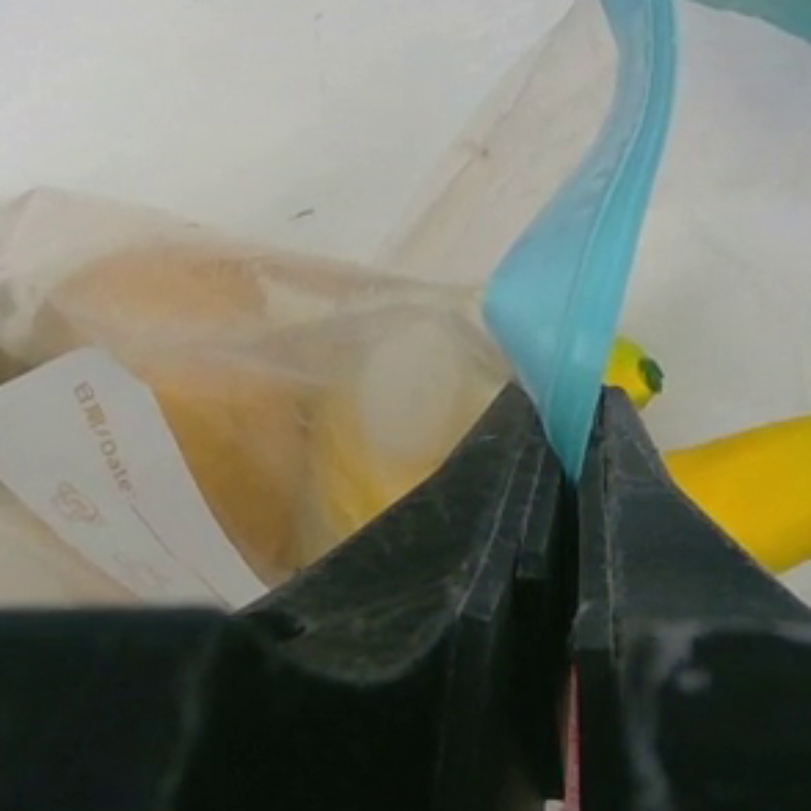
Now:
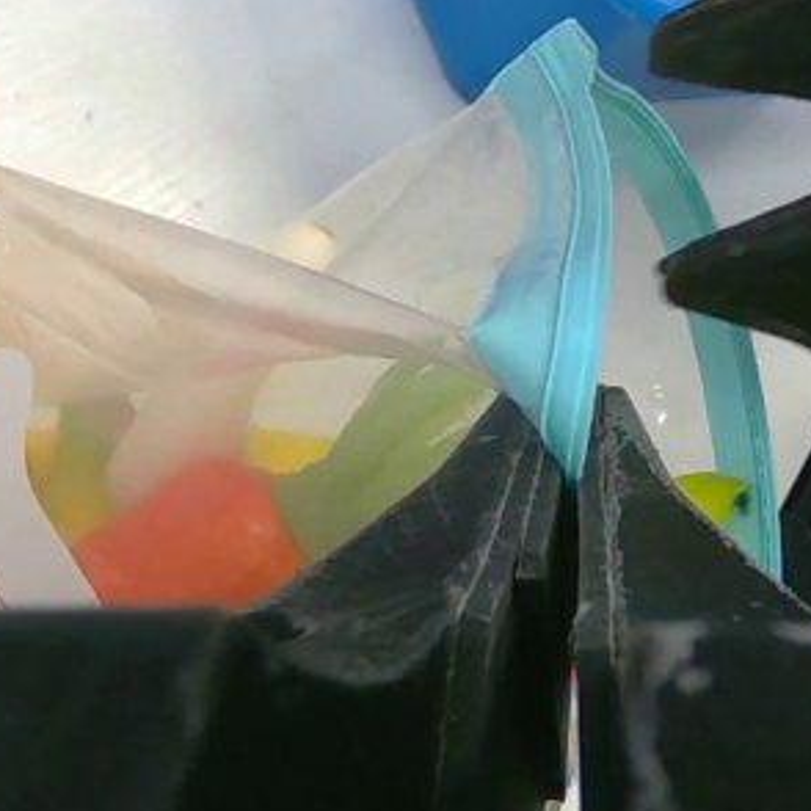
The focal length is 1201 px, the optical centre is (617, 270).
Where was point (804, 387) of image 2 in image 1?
out of view
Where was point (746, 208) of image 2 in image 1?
out of view
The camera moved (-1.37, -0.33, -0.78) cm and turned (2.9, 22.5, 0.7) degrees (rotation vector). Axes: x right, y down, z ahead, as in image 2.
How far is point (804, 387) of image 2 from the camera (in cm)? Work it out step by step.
Same point in image 1: out of view, so can't triangulate
Estimated depth: about 59.2 cm
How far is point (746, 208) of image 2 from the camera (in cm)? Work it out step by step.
Same point in image 1: out of view, so can't triangulate
Estimated depth: about 62.0 cm
